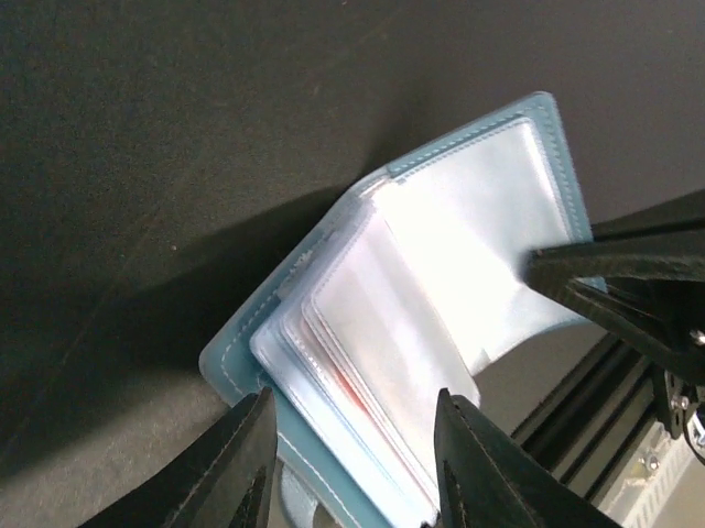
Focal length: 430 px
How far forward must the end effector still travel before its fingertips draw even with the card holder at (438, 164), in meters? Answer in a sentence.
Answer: Along where the gripper points, the separation between its tips and the card holder at (438, 164) is 0.083 meters.
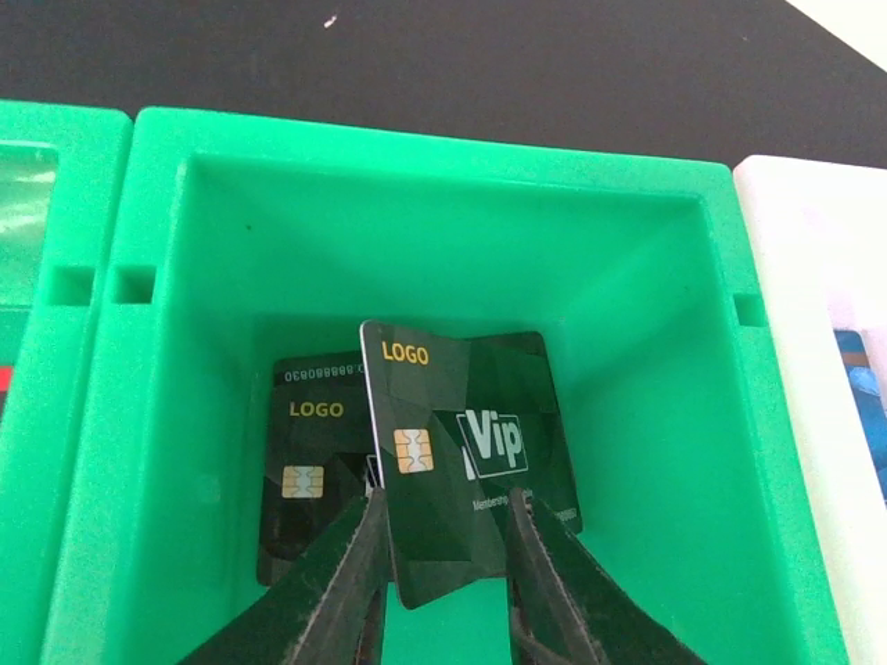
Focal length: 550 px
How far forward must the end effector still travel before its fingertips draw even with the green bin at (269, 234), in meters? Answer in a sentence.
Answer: Along where the gripper points, the separation between its tips and the green bin at (269, 234) is 0.046 meters.
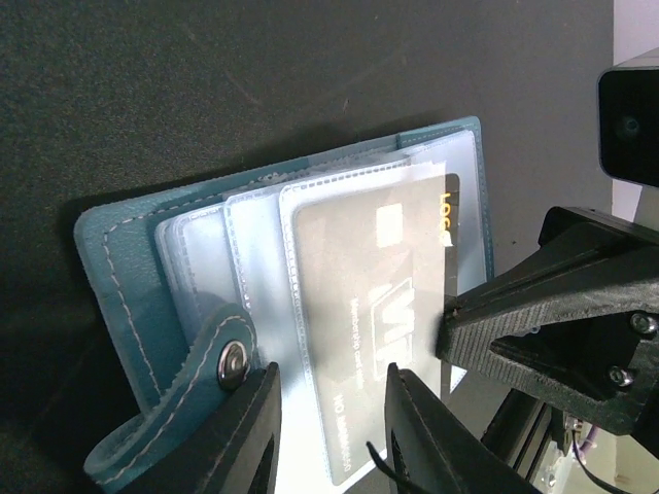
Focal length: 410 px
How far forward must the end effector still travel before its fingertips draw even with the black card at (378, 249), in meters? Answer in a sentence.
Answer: Along where the gripper points, the separation between its tips and the black card at (378, 249) is 0.031 meters.
